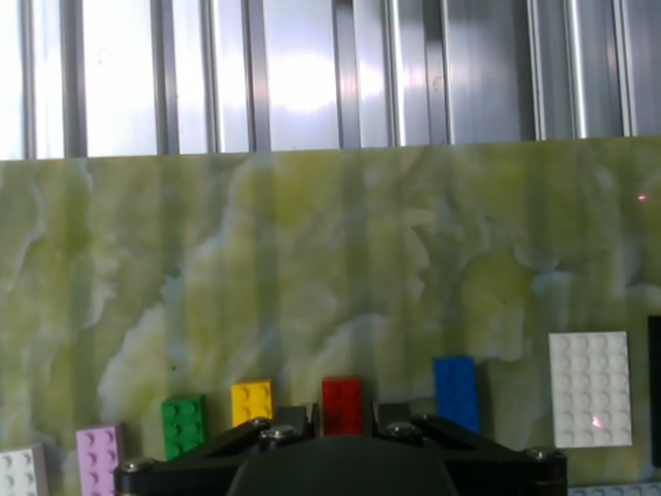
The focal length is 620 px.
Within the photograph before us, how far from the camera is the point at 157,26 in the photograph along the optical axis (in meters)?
0.278

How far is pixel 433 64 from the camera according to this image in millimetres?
274

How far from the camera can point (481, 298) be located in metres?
0.268

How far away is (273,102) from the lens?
0.904ft

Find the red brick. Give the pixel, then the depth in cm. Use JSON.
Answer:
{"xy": [342, 405], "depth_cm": 25.2}

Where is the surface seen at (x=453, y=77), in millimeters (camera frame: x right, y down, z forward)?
(55, -75, 274)

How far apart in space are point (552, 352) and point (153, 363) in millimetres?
170

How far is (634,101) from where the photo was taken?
271 mm

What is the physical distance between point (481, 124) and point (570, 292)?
83mm

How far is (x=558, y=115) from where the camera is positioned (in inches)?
10.69

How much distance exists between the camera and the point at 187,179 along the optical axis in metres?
0.273

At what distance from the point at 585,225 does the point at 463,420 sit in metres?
0.099

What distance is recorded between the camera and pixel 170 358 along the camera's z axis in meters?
0.270

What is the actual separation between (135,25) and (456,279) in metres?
0.180

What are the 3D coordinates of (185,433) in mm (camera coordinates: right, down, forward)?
(-60, 76, 259)
